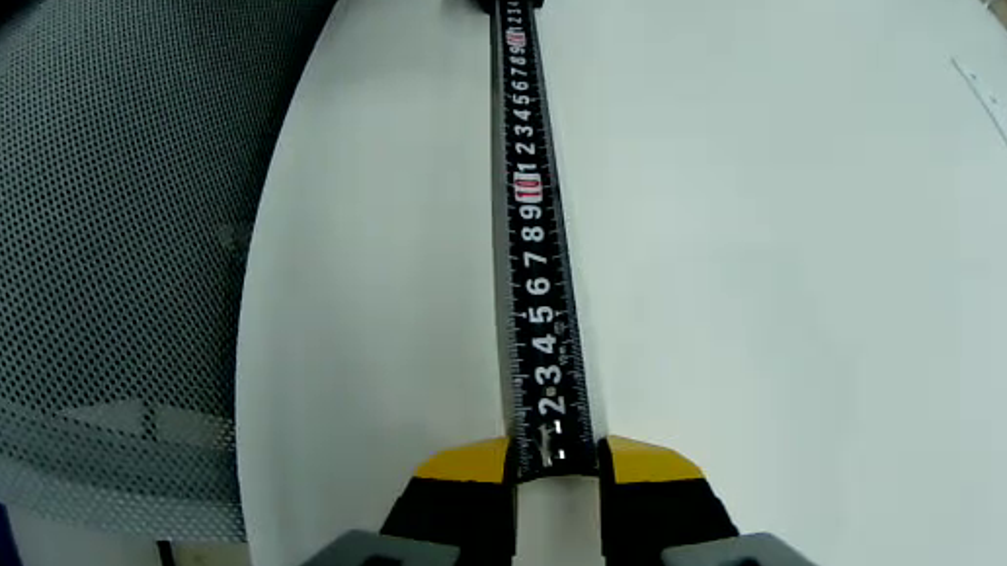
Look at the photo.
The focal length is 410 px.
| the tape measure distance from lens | 5 inches. |
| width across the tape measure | 1 inch. |
